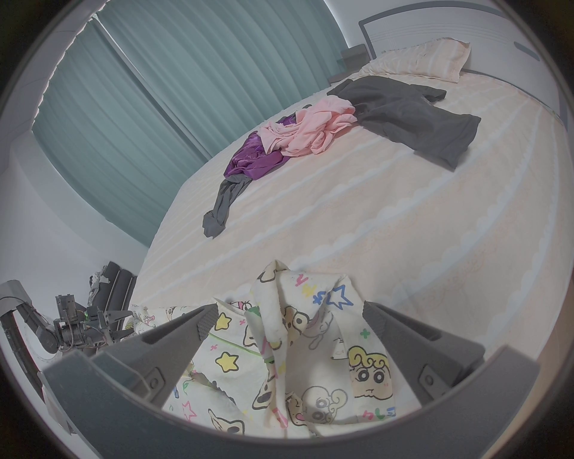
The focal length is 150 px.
Seen from the camera, point (402, 232) lies at a depth of 13.7 cm.
From the camera's viewpoint, the closer of point (303, 87) and point (344, 297) is point (344, 297).
From the look of it, point (283, 148) is 36.2 cm from the camera.
Comparing point (183, 143) with point (184, 278), the nearer to the camera is point (184, 278).
